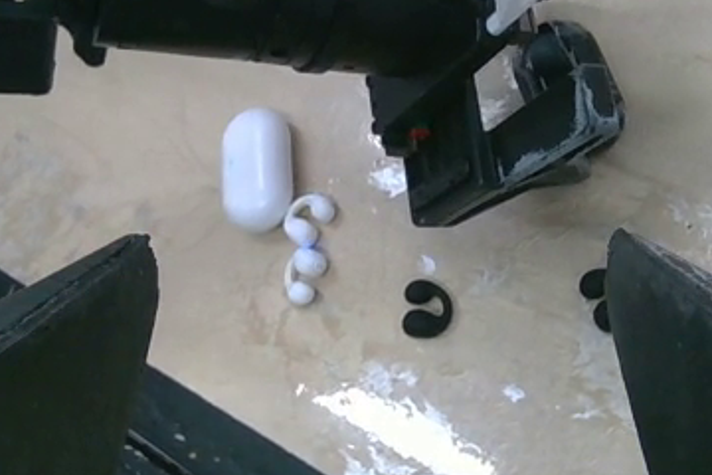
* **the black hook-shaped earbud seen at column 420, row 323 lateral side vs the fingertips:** Right.
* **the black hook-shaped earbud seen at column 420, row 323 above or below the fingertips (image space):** Below.
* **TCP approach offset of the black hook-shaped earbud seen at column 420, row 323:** 8 centimetres.
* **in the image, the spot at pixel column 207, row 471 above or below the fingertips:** Below.
